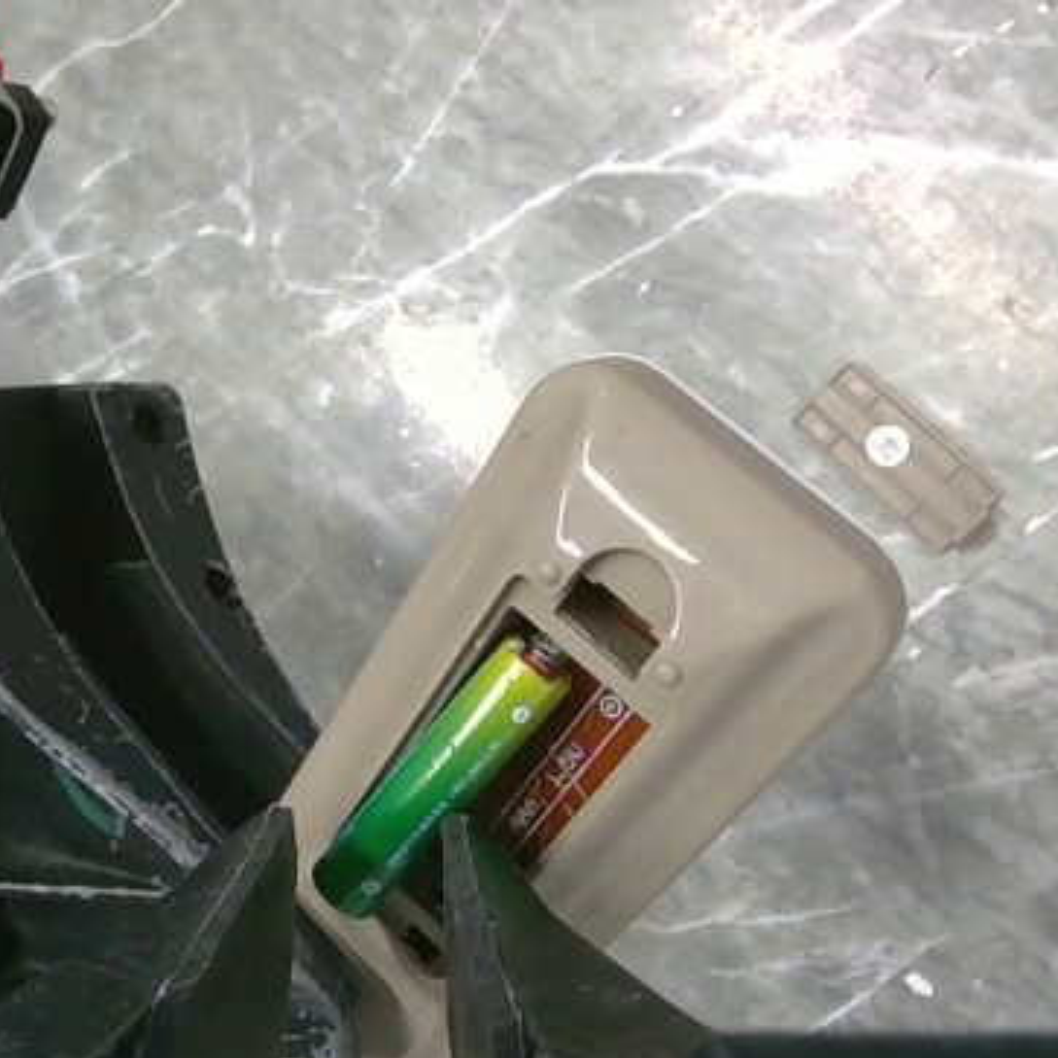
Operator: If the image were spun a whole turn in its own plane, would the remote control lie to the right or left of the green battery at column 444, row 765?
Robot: Right.
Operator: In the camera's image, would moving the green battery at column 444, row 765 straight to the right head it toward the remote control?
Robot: Yes.
